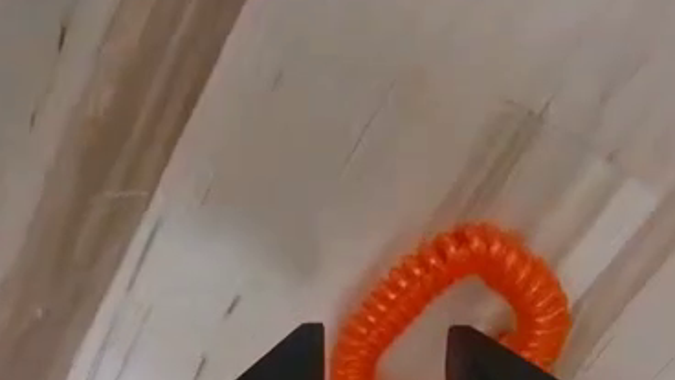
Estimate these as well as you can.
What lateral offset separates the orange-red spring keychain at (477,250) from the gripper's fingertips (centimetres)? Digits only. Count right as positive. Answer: 1.7
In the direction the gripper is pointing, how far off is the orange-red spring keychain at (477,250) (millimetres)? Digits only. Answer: 14
